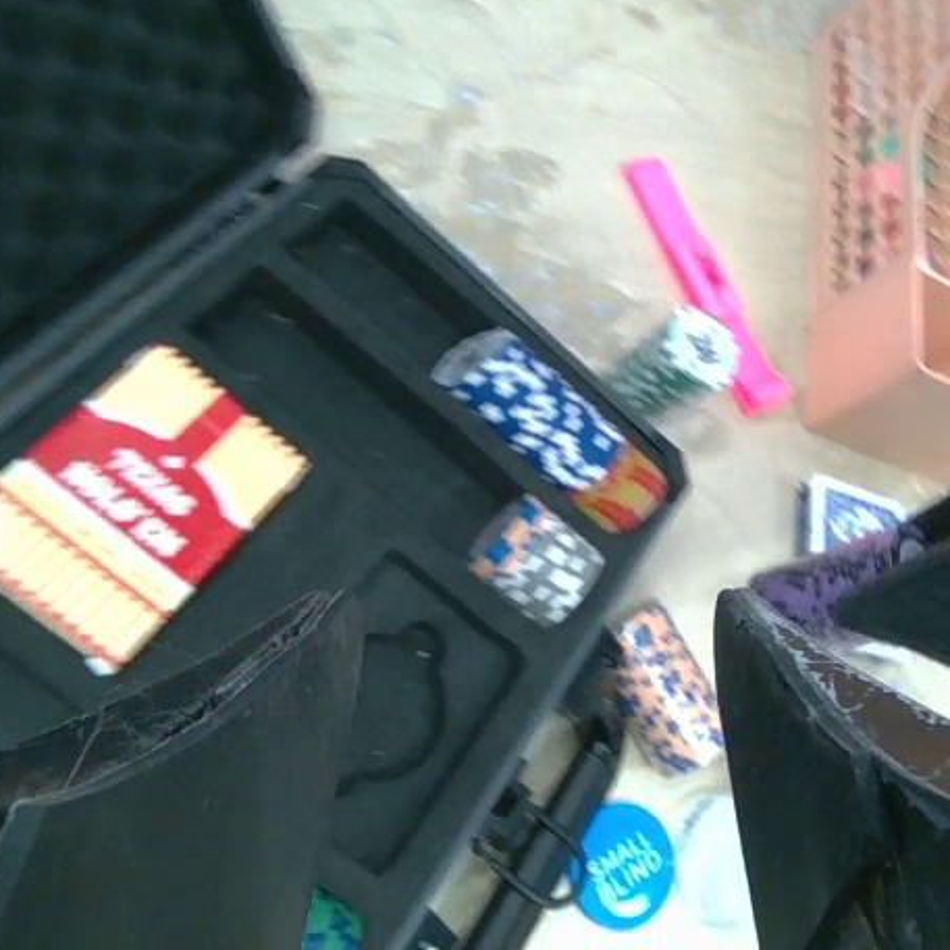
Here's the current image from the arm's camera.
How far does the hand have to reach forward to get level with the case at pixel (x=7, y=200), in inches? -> 7.0 in
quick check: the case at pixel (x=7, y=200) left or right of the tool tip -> Left
